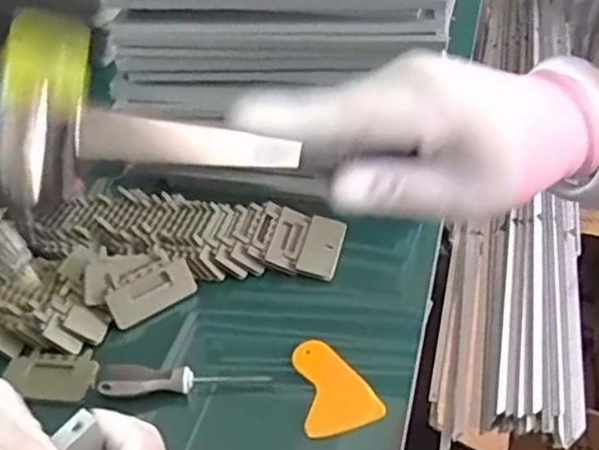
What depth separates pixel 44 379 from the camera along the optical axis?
0.65 meters

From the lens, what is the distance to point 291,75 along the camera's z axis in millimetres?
673

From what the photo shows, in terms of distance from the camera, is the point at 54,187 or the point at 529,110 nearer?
the point at 54,187

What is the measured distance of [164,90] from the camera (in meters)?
0.72

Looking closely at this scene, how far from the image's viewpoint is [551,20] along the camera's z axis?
134.8 centimetres

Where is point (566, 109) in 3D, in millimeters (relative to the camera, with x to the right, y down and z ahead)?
(126, -54, 298)

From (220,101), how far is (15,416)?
49.6 cm

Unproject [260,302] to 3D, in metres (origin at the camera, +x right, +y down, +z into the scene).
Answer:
(-0.053, 0.107, 0.939)

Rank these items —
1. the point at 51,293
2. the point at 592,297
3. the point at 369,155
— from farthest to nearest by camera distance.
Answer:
the point at 592,297, the point at 51,293, the point at 369,155

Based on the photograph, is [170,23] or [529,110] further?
[170,23]

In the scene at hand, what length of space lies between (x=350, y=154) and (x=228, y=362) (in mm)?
830

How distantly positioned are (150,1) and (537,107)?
1.514 ft

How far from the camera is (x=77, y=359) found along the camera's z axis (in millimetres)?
665

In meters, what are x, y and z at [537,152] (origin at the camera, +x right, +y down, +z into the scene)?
(0.108, -0.033, 0.289)

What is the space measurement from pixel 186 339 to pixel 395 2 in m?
0.66

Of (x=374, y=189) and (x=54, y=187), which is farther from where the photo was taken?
(x=374, y=189)

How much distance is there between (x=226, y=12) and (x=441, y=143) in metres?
0.43

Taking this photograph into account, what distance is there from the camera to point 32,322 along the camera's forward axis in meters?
0.68

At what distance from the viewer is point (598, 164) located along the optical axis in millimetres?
309

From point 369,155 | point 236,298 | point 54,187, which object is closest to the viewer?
point 54,187

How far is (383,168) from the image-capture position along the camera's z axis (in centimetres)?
28.3

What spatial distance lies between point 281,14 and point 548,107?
392 millimetres

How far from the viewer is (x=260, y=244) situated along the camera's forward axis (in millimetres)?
729
